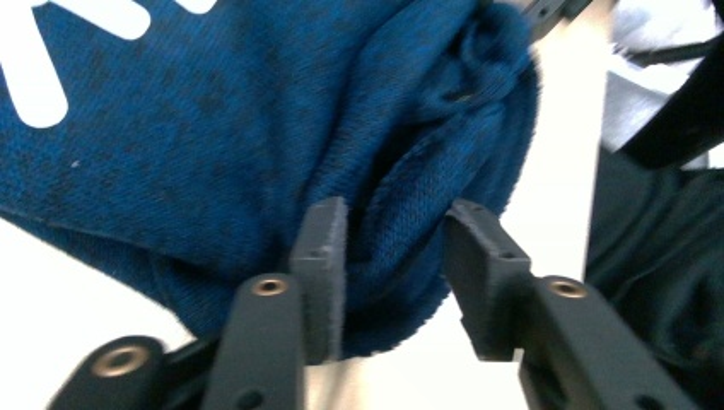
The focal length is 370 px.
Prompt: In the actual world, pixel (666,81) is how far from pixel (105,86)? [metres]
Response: 1.380

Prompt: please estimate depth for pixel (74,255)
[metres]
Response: 0.110

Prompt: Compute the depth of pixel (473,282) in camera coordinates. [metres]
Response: 0.083

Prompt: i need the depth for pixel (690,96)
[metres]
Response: 0.354

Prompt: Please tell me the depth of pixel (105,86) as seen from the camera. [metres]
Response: 0.127

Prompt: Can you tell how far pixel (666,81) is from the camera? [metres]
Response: 1.059

